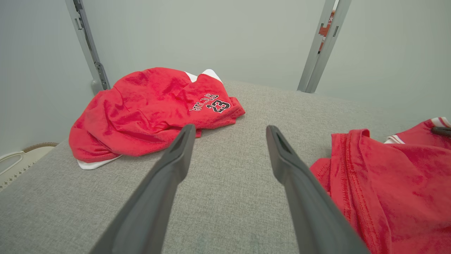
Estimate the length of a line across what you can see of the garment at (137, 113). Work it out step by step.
Physical size ≈ 24.1 cm
Edges: (69, 136), (223, 86)
Apparent size = √((223 - 69)² + (136 - 86)²) = 162 px
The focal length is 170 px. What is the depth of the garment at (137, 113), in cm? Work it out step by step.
Distance from the camera = focal length × physical size / apparent size = 170 × 24.1 / 162 = 25.3 cm
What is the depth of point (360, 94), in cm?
67.9
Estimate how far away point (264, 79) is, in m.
0.728
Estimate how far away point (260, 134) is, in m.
0.269
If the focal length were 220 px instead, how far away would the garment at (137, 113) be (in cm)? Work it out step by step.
Distance from the camera = focal length × physical size / apparent size = 220 × 24.1 / 162 = 32.7 cm
